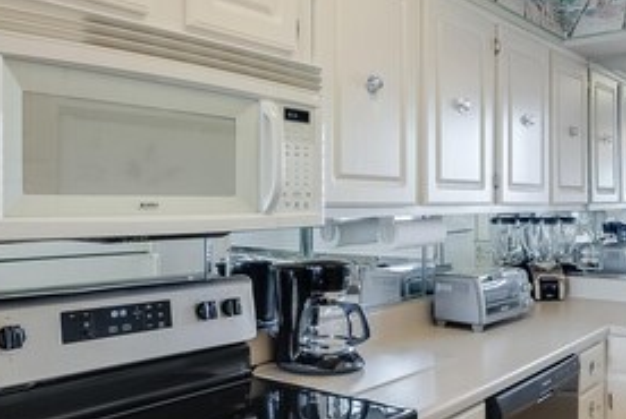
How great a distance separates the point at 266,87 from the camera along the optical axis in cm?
154

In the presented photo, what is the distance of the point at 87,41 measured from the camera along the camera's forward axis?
4.13 ft

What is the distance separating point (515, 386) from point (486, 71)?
46.2 inches

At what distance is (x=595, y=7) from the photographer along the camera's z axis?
298 centimetres

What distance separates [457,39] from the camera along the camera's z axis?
7.38 feet

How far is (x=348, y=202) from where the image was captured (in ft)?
6.04

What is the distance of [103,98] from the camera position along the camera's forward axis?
4.27 feet

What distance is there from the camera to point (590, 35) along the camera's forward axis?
2990 millimetres

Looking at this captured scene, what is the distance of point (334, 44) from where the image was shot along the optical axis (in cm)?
181

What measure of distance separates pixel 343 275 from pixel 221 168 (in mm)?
593

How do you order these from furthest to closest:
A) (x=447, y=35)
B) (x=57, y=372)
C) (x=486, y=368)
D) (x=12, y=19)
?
(x=447, y=35), (x=486, y=368), (x=57, y=372), (x=12, y=19)

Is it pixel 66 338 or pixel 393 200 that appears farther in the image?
pixel 393 200

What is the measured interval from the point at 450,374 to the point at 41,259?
3.39 ft

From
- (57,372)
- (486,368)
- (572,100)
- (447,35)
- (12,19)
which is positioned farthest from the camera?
(572,100)

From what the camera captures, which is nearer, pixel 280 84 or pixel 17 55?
pixel 17 55

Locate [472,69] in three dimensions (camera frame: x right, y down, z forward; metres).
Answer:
(0.58, -0.50, 2.31)

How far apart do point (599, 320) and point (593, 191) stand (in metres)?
0.77

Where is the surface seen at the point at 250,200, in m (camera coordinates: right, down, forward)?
(-0.13, -0.02, 1.53)

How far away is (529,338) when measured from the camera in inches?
87.0

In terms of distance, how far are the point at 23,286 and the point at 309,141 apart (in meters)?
0.67

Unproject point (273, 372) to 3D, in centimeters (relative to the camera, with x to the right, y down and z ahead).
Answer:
(-10, 45, 190)

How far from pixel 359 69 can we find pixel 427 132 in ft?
1.15

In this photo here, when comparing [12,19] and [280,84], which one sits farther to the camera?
[280,84]
